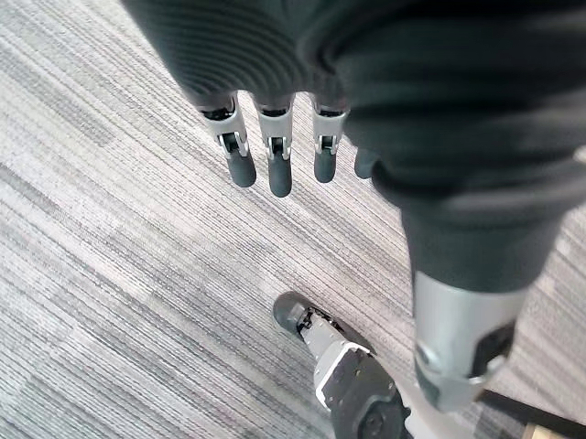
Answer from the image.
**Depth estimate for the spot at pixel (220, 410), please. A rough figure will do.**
42 cm

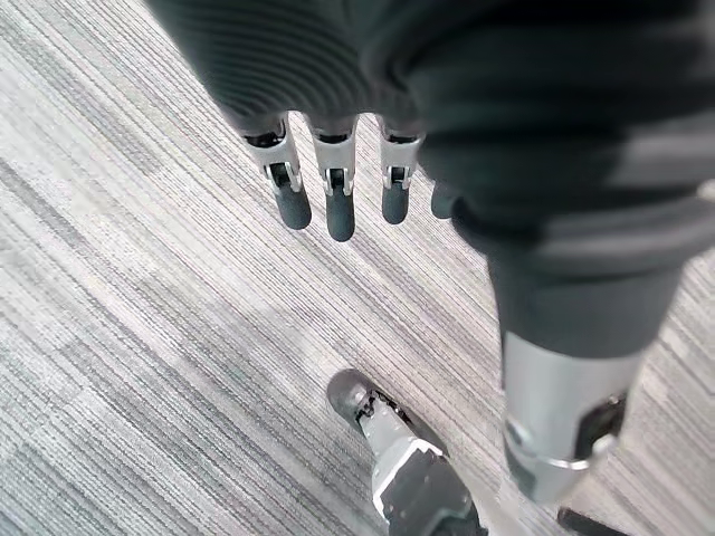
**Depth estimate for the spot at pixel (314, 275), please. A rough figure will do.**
49 cm

